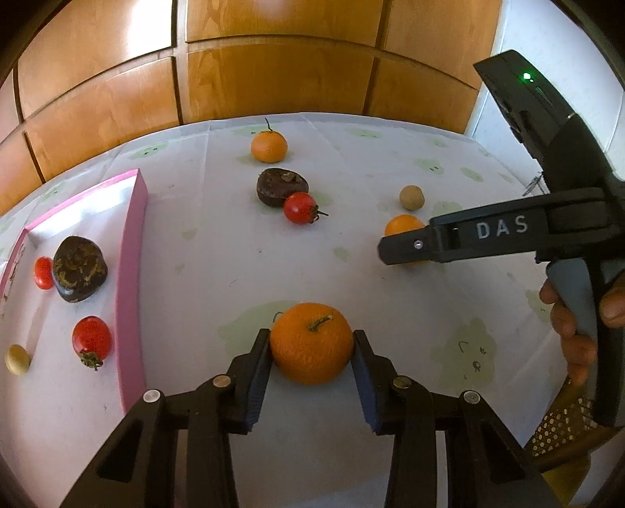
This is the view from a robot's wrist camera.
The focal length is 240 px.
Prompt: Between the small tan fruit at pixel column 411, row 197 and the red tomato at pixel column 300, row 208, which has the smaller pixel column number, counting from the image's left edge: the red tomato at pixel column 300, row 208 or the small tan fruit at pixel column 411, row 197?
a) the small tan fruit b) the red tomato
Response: b

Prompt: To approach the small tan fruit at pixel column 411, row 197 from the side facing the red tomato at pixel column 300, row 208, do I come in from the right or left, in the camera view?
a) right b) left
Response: b

